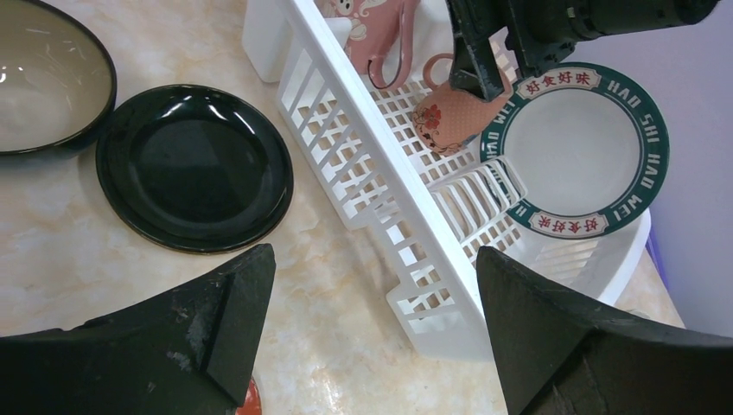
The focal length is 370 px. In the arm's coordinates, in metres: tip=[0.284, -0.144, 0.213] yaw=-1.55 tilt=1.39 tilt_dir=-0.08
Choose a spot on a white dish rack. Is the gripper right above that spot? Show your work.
White dish rack: at (408, 192)
Where the gripper would land: (256, 332)
Error right in the image ~ 0.054 m
Error up in the image ~ 0.071 m
Image right, in the arm's axes = (cos(yaw), sin(yaw)) = (cos(-1.55), sin(-1.55)) = (0.021, -1.000)
Image up, in the arm's axes = (-sin(yaw), cos(yaw)) = (1.000, 0.021)
Move = error right * image right + error up * image up = 0.054 * (0.021, -1.000) + 0.071 * (1.000, 0.021) = (0.072, -0.053) m
New position = tip + move = (0.284, -0.144) + (0.072, -0.053) = (0.356, -0.197) m
Distance to move = sqrt(0.072**2 + (-0.053)**2) = 0.089 m
Lined up (within 0.02 m)? 0.089 >= 0.02, so no
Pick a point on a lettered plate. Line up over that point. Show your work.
Lettered plate: at (576, 130)
Where the gripper would land: (256, 332)
Error right in the image ~ 0.289 m
Error up in the image ~ 0.221 m
Image right, in the arm's axes = (cos(yaw), sin(yaw)) = (cos(-1.55), sin(-1.55)) = (0.021, -1.000)
Image up, in the arm's axes = (-sin(yaw), cos(yaw)) = (1.000, 0.021)
Move = error right * image right + error up * image up = 0.289 * (0.021, -1.000) + 0.221 * (1.000, 0.021) = (0.227, -0.284) m
New position = tip + move = (0.284, -0.144) + (0.227, -0.284) = (0.511, -0.428) m
Distance to move = sqrt(0.227**2 + (-0.284)**2) = 0.364 m
Lined up before the move (within 0.02 m)? 0.364 >= 0.02, so no
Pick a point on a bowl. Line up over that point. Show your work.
Bowl: at (57, 67)
Where the gripper would land: (256, 332)
Error right in the image ~ -0.179 m
Error up in the image ~ 0.162 m
Image right, in the arm's axes = (cos(yaw), sin(yaw)) = (cos(-1.55), sin(-1.55)) = (0.021, -1.000)
Image up, in the arm's axes = (-sin(yaw), cos(yaw)) = (1.000, 0.021)
Move = error right * image right + error up * image up = -0.179 * (0.021, -1.000) + 0.162 * (1.000, 0.021) = (0.158, 0.182) m
New position = tip + move = (0.284, -0.144) + (0.158, 0.182) = (0.442, 0.038) m
Distance to move = sqrt(0.158**2 + 0.182**2) = 0.241 m
Lined up before the move (within 0.02 m)? 0.241 >= 0.02, so no
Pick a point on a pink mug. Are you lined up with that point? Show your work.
Pink mug: at (383, 17)
Where the gripper would land: (256, 332)
Error right in the image ~ 0.048 m
Error up in the image ~ 0.270 m
Image right, in the arm's axes = (cos(yaw), sin(yaw)) = (cos(-1.55), sin(-1.55)) = (0.021, -1.000)
Image up, in the arm's axes = (-sin(yaw), cos(yaw)) = (1.000, 0.021)
Move = error right * image right + error up * image up = 0.048 * (0.021, -1.000) + 0.270 * (1.000, 0.021) = (0.271, -0.042) m
New position = tip + move = (0.284, -0.144) + (0.271, -0.042) = (0.555, -0.186) m
Distance to move = sqrt(0.271**2 + (-0.042)**2) = 0.274 m
Lined up (within 0.02 m)? 0.274 >= 0.02, so no
